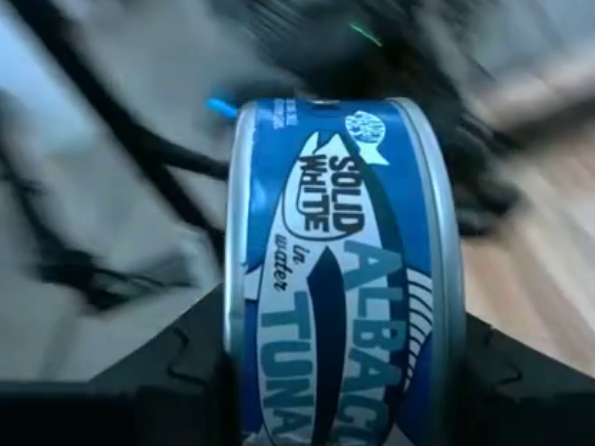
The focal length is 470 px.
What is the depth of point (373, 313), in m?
0.07
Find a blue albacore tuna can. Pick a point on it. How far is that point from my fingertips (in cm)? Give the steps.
Where the fingertips would meet: at (318, 289), depth ≈ 10.9 cm
Blue albacore tuna can: at (346, 306), depth ≈ 7.1 cm
Forward = object depth - fingertip depth = 7.1 - 10.9 = -3.8 cm
Right of the fingertips ≈ 0.1 cm
Down from the fingertips ≈ -0.4 cm
Straight-line distance = sqrt(forward^2 + right^2 + down^2) = sqrt((-3.8)^2 + 0.1^2 + (-0.4)^2) = 3.8 cm
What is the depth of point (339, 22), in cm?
33.0
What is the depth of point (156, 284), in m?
0.78
